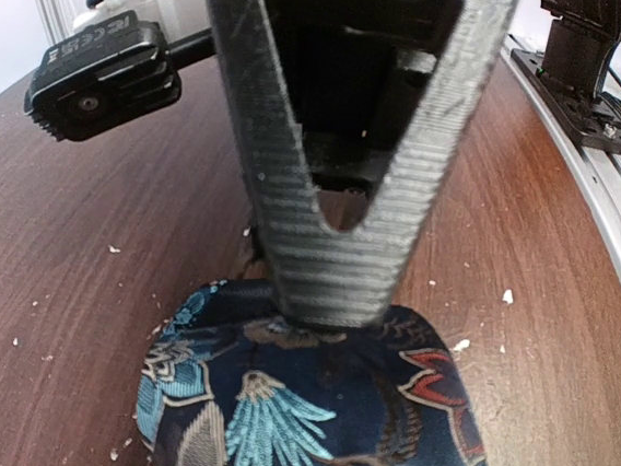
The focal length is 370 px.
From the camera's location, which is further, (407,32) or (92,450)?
(92,450)

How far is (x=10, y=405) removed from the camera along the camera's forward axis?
0.104 metres

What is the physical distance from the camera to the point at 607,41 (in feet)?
0.671

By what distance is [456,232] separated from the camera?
0.161 meters

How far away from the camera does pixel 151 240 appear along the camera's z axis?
0.166 metres

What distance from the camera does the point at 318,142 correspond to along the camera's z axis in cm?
13.5

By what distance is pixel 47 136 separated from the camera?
0.263 meters

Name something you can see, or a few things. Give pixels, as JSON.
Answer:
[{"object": "floral tie", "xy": [304, 409]}]

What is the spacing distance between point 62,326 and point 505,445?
0.178 meters

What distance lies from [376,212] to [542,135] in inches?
9.52

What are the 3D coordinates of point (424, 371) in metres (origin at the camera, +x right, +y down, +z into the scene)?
(0.020, 0.024, 0.059)

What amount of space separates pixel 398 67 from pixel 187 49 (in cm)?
6.6

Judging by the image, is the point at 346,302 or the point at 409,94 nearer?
the point at 346,302

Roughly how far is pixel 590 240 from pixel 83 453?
243 mm

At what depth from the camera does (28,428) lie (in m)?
0.099

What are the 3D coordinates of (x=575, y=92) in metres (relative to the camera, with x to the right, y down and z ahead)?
(0.228, -0.123, 0.246)

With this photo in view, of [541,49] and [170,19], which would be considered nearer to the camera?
[170,19]

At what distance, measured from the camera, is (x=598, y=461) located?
0.082 meters
